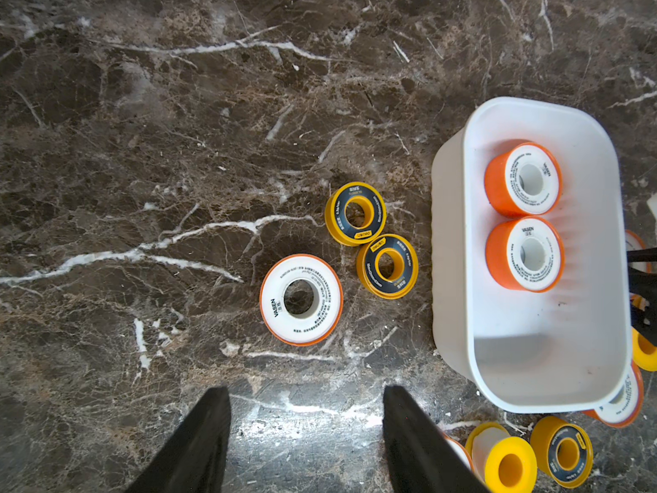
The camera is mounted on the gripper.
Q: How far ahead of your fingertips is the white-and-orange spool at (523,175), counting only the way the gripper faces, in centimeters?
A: Looks like 23.4 centimeters.
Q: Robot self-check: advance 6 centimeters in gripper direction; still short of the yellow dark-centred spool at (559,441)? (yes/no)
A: Yes.
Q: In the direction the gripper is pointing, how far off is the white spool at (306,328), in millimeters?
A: About 119 millimeters along the axis.
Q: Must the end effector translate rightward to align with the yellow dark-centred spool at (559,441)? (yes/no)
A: Yes.
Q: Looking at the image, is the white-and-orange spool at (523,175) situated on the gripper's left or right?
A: right
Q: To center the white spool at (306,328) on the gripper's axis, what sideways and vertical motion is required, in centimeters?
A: Move 0.1 centimeters right and 8.2 centimeters down.
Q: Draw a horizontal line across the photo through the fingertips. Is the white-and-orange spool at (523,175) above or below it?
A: In the photo, the white-and-orange spool at (523,175) is above the fingertips.
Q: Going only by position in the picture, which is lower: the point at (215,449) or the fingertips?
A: The point at (215,449) is lower in the picture.
